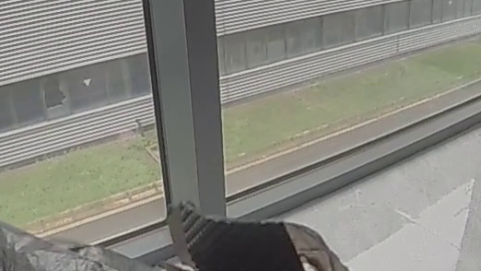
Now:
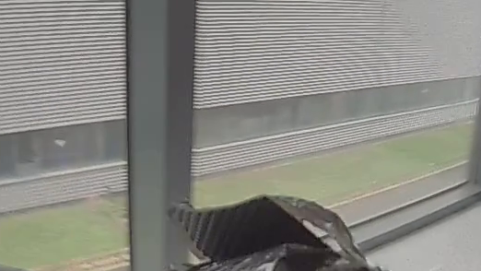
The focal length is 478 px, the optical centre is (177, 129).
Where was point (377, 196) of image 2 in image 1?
[407, 111]
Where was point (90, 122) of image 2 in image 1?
[115, 58]
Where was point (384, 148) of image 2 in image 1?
[410, 62]
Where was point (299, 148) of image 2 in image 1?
[324, 67]
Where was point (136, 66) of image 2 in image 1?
out of view
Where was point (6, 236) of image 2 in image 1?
[44, 178]
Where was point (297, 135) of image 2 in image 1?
[321, 53]
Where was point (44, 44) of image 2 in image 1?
out of view
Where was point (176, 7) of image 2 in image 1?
out of view
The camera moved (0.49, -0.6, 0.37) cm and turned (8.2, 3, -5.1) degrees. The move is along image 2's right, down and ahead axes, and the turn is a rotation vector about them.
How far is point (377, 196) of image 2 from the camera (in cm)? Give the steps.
In image 1: (407, 111)
Lens distortion: too large to triangulate
Depth ≈ 140.3 cm
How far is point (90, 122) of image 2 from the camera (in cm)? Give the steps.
In image 1: (115, 58)
Lens distortion: small
Corrected for the turn = (115, 58) rotated by (-8.2, -3, 5.1) degrees = (94, 120)
Shift in x = 94 - 90 = 4 px, too small to triangulate
Depth ≈ 88.9 cm
